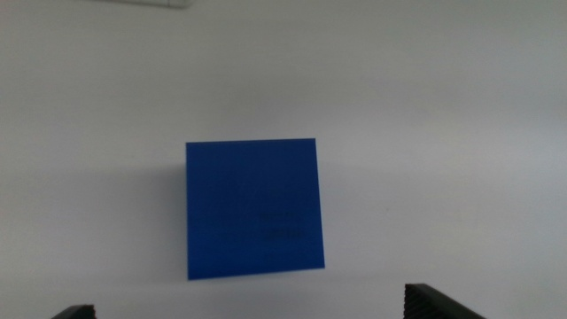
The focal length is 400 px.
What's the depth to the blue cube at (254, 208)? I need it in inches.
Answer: 5.8 inches
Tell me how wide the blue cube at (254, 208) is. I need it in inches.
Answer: 1.9 inches
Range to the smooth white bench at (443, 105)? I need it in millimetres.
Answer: 198 millimetres
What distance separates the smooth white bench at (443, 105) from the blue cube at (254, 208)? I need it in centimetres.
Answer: 11.1 centimetres
